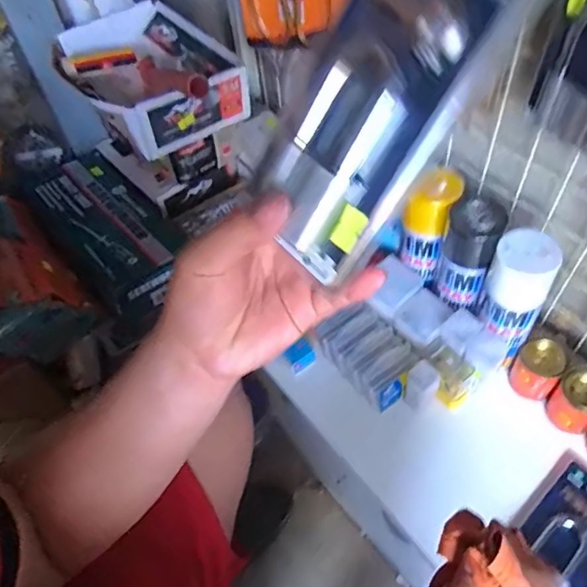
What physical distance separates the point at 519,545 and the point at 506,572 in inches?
2.09

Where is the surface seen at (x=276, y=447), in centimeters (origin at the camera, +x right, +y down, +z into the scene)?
(-2.9, 29.9, 95.9)

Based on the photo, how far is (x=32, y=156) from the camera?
2.785 ft

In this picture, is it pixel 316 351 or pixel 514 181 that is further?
pixel 316 351

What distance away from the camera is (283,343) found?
30.1cm

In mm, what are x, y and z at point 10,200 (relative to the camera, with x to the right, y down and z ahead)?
(-407, -132, 775)

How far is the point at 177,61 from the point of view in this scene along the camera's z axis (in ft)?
2.370

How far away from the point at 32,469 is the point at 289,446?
2.032 feet

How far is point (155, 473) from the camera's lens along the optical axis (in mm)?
361

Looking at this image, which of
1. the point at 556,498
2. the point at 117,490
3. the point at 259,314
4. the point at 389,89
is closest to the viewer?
the point at 389,89

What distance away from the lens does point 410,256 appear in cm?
62.5

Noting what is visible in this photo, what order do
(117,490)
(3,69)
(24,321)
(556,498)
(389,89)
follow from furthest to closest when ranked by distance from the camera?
(3,69) → (24,321) → (556,498) → (117,490) → (389,89)

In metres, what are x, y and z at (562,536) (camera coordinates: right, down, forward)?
(0.286, 0.259, 0.497)

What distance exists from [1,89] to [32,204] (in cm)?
20.1

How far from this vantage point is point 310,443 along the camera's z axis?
90.9 cm

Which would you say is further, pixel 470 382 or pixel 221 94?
pixel 221 94

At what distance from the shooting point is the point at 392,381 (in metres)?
0.588

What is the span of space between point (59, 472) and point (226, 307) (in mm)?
205

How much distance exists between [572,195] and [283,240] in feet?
1.335

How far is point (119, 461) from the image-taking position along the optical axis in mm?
354

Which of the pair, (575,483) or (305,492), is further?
(305,492)

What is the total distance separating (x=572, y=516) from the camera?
508 millimetres

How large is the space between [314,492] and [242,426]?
0.416 meters
